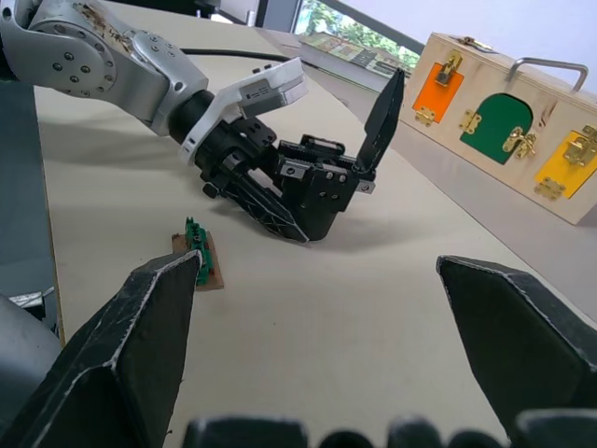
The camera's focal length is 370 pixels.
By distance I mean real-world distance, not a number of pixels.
1. I want to know how far the point at (502, 249) is from the point at (440, 151). Answer in a sentence.
The vector from the point at (502, 249) to the point at (440, 151) has a length of 0.210 metres.
2. distance the point at (244, 396) and the point at (475, 347)
Answer in a sentence.
The distance from the point at (244, 396) to the point at (475, 347) is 0.134 metres.
3. Which is at a greater distance from the camera, the point at (69, 77) or the point at (351, 16)? Answer in a sentence.
Out of the point at (69, 77) and the point at (351, 16), the one further from the camera is the point at (351, 16).
4. What's the as-the-crow-flies distance from the point at (393, 289) to the point at (351, 16)? Answer in a sentence.
Between the point at (393, 289) and the point at (351, 16), the distance is 1.161 metres.
